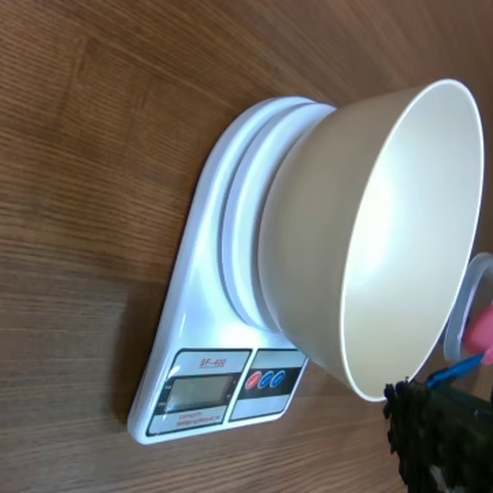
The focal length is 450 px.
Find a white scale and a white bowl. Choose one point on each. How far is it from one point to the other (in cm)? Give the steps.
White scale: pixel (218, 385), depth ≈ 27.5 cm
White bowl: pixel (362, 326), depth ≈ 28.9 cm
Gap in the image plane ≈ 10.1 cm
Depth gap = 28.9 − 27.5 = 1.4 cm
Distance = √(gap in the image plane² + depth gap²) = √(10.1² + 1.4²) = 10.2 cm
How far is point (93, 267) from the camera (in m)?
0.220
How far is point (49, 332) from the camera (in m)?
0.211
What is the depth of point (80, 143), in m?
0.200
